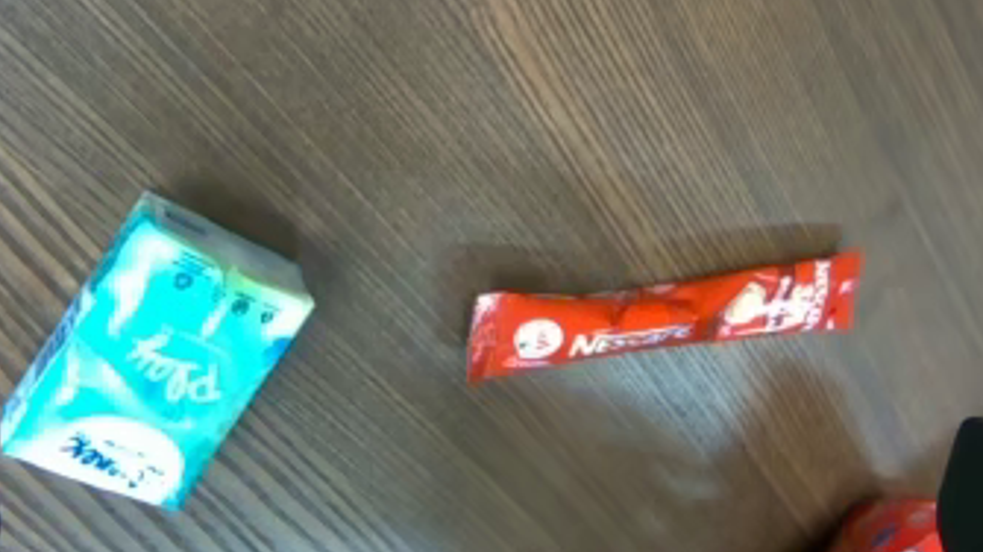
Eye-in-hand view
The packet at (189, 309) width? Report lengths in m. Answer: 0.052 meters.
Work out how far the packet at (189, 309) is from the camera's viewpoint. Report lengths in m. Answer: 0.244 meters.
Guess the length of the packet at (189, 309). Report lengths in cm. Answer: 7.4 centimeters.
